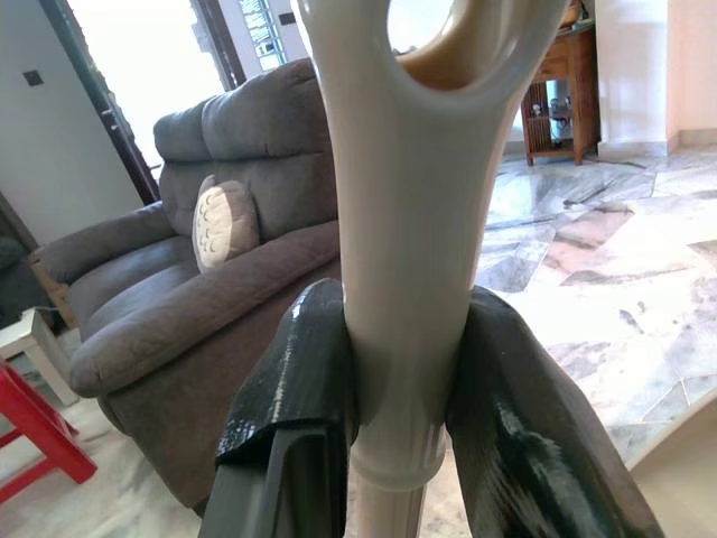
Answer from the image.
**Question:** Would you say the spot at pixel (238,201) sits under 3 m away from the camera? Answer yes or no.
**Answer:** Yes.

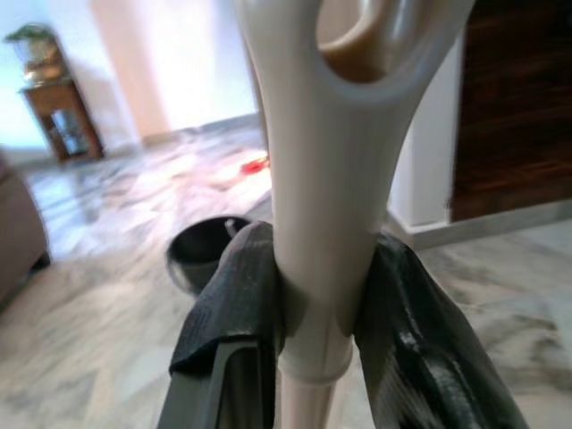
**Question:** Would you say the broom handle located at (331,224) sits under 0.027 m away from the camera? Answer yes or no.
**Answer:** No.

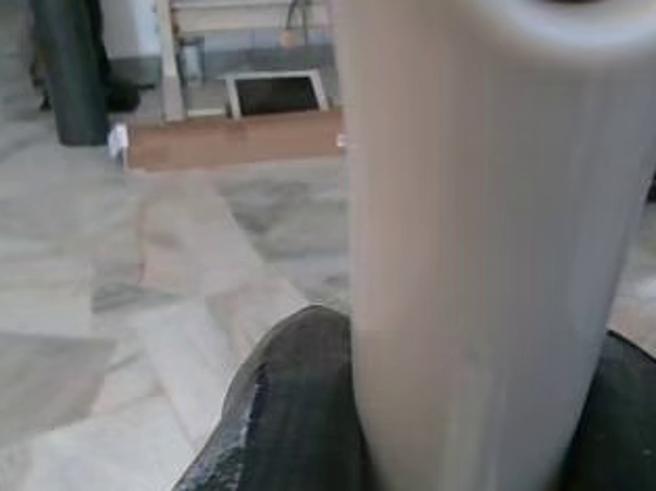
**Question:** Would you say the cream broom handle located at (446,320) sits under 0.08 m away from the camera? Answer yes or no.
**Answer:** Yes.

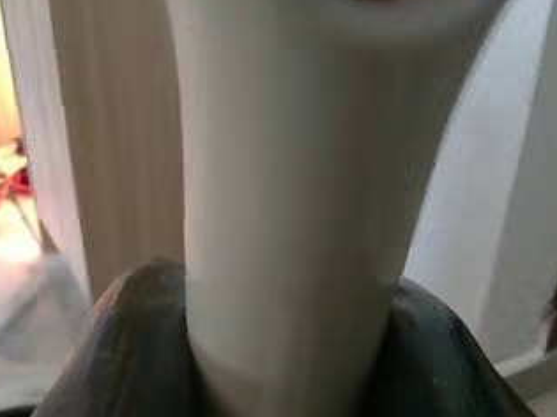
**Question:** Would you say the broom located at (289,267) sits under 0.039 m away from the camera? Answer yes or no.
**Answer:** No.

